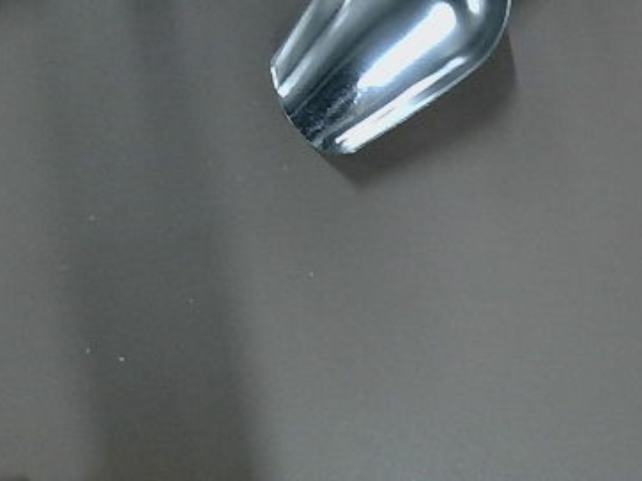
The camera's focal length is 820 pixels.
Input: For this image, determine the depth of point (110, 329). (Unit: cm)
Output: 48.2 centimetres
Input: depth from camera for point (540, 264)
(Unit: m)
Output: 0.458 metres
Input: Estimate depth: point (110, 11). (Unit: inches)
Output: 19.6 inches
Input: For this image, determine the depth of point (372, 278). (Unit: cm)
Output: 46.8 centimetres
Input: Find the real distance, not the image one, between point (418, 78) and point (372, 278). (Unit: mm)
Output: 115 millimetres
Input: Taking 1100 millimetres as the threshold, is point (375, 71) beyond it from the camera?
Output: Nope
